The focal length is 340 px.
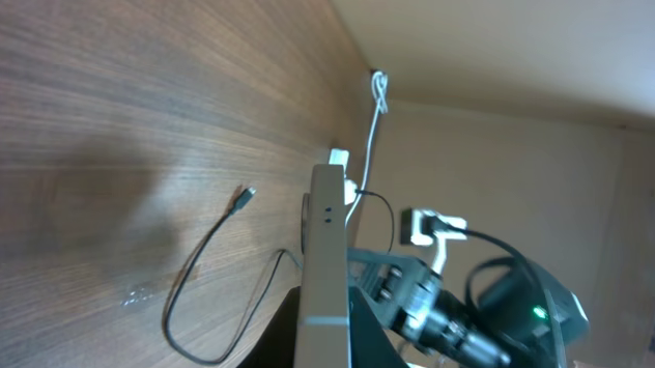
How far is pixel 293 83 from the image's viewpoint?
1.497ft

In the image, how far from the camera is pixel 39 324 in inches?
8.19

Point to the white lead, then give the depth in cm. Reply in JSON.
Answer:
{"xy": [379, 100], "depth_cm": 90.9}

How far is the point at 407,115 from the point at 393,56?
330mm

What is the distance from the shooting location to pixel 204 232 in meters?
0.342

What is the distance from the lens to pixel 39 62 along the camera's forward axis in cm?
18.0

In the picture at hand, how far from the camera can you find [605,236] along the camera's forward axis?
2.839ft

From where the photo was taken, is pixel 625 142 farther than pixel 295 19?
Yes

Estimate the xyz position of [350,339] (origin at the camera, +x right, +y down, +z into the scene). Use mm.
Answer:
(5, 31, 66)

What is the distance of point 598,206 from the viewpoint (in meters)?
0.871

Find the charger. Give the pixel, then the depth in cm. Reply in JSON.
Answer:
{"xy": [186, 277], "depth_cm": 32.8}

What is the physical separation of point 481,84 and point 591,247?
0.537m

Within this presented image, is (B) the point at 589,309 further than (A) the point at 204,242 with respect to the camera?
Yes

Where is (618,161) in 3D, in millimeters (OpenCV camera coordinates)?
(753, -59, 860)

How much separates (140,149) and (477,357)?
0.340 m

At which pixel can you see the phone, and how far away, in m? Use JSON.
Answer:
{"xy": [328, 247], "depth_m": 0.083}

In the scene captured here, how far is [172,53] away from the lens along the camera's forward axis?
0.852 feet

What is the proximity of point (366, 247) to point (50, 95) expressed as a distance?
942 millimetres

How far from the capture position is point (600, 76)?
59.9cm

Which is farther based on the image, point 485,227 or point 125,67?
point 485,227
